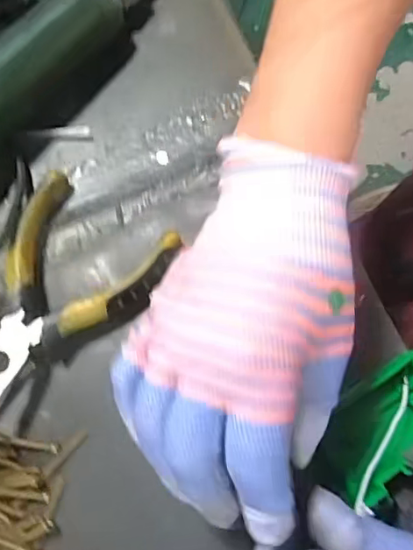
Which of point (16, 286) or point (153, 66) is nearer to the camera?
point (16, 286)

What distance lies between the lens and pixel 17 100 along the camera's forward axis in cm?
33.1

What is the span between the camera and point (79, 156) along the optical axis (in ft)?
1.145

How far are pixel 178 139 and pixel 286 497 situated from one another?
22.9 cm

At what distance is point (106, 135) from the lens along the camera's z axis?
35.2cm

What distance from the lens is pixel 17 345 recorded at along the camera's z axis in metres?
0.296

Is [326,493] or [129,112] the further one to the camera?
[129,112]

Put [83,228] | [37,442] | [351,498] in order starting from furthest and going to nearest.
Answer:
[83,228] → [37,442] → [351,498]

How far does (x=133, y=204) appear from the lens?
33.7 centimetres

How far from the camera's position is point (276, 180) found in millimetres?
208

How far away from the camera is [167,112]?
0.353m

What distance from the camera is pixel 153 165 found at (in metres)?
0.343

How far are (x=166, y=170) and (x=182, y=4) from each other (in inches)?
4.77

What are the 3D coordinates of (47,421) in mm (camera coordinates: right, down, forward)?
(-87, 82, 304)

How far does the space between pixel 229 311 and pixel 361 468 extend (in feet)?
0.477

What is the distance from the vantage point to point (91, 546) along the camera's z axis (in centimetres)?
28.5

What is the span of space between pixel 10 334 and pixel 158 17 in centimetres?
22.7

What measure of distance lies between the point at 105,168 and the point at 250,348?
0.652ft

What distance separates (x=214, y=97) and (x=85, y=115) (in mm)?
81

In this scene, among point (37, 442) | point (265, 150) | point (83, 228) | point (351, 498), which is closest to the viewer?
point (265, 150)

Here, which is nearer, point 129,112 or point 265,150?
point 265,150

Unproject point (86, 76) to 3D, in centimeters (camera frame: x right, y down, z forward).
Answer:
(-7.2, -12.0, 34.9)

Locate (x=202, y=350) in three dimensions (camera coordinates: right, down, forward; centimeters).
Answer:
(-0.1, 2.7, 19.3)
